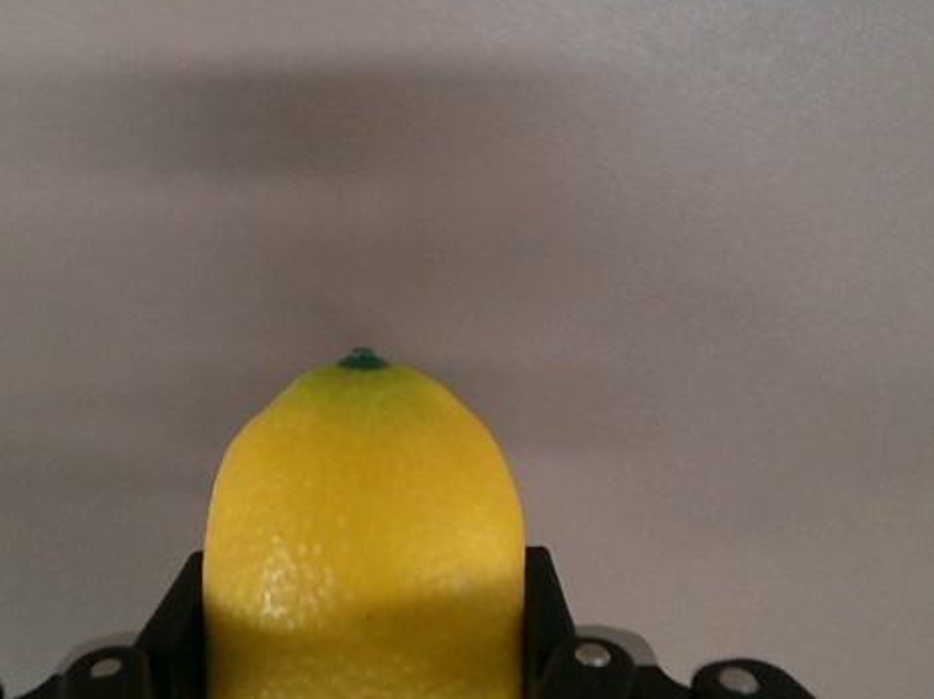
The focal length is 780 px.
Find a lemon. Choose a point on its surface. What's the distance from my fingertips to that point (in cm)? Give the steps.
Where the fingertips would meet: at (368, 583), depth ≈ 16.4 cm
Lemon: at (363, 579), depth ≈ 11.8 cm
Ahead = object depth − fingertip depth = 11.8 − 16.4 = -4.6 cm
Right of the fingertips ≈ 0.2 cm
Down from the fingertips ≈ -1.7 cm
Total distance = √(ahead² + right² + down²) = √((-4.6)² + 0.2² + (-1.7)²) = 4.9 cm
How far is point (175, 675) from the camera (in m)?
0.12
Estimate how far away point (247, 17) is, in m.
0.21
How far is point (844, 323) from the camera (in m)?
0.22
